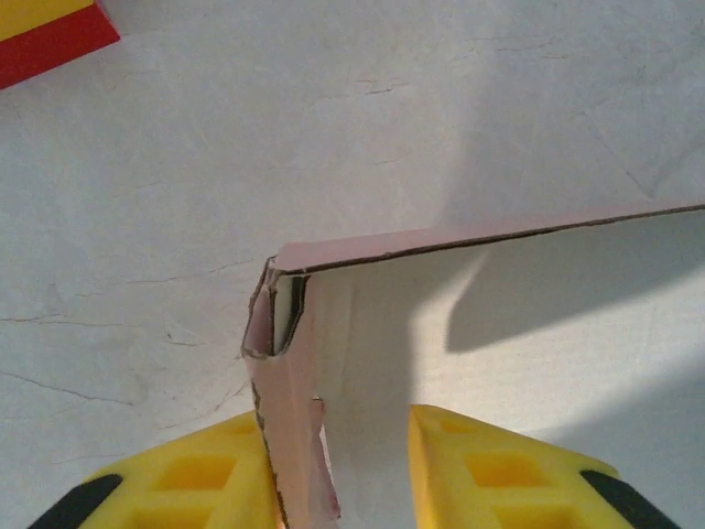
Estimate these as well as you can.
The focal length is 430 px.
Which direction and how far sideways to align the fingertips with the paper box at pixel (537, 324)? right: 7.0 centimeters
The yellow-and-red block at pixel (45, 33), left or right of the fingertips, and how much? left: 9.8 centimeters
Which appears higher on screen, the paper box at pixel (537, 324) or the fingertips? the paper box at pixel (537, 324)
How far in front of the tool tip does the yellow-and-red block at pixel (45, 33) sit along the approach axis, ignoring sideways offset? about 9.0 centimeters
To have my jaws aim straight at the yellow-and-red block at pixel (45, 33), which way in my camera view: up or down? up
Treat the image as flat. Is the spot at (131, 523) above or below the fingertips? below
